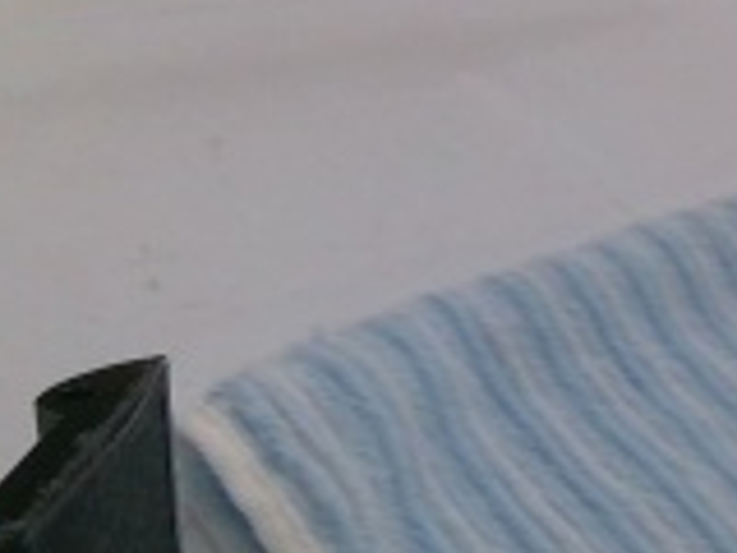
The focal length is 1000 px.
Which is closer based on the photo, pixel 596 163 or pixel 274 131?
pixel 274 131

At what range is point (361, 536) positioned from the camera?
185mm

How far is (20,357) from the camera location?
199 millimetres

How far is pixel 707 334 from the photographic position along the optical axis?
26.5 centimetres

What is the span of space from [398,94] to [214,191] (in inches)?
3.44

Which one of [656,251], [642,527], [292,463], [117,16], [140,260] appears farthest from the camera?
[117,16]

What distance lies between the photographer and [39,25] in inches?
11.69

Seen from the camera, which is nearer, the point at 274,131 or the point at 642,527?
the point at 642,527

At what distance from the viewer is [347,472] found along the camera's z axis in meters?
0.192

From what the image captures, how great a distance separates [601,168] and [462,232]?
0.071 meters

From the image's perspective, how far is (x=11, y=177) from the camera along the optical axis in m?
0.241

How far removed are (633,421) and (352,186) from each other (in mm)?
99

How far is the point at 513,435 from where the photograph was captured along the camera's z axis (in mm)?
216

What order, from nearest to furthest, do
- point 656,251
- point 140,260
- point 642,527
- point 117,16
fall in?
point 642,527, point 140,260, point 656,251, point 117,16

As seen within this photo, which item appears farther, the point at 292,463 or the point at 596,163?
the point at 596,163

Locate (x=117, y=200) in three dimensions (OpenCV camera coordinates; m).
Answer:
(-0.060, -0.018, 0.244)

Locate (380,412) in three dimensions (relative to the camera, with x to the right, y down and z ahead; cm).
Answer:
(0.3, 2.8, 20.5)

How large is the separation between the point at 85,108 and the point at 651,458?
17.0 cm

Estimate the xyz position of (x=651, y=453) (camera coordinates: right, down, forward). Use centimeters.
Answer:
(6.5, 4.1, 22.4)

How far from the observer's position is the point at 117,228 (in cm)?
23.6

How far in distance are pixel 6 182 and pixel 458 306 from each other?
4.30 inches

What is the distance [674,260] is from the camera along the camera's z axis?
0.268 metres

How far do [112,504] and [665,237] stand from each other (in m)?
0.216
